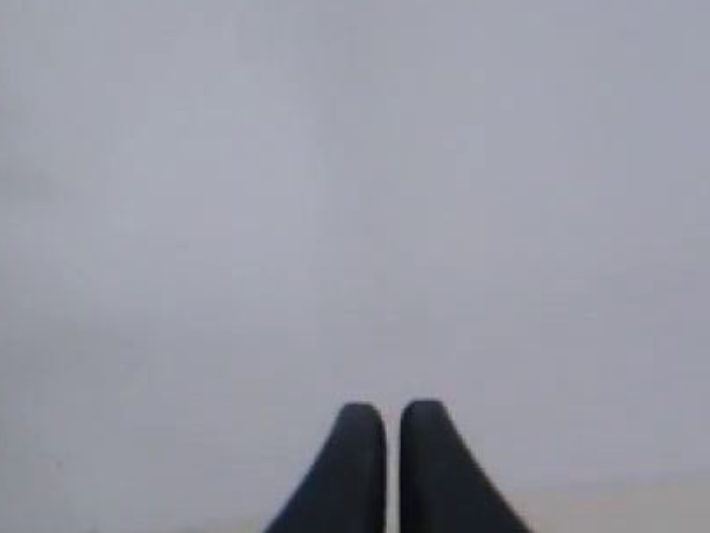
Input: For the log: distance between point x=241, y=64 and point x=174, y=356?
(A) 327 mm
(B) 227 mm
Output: (B) 227 mm
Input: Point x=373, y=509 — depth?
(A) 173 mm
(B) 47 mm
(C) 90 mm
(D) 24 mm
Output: (C) 90 mm
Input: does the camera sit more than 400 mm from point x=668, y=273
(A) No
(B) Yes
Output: (B) Yes
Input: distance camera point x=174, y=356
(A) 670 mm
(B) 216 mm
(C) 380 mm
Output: (A) 670 mm
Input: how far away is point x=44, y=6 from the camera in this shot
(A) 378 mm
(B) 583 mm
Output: (B) 583 mm
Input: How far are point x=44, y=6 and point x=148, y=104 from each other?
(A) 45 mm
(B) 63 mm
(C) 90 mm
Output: (C) 90 mm
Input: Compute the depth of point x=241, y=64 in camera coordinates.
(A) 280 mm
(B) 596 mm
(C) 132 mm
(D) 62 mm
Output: (B) 596 mm
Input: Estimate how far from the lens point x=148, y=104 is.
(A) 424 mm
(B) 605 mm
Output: (B) 605 mm
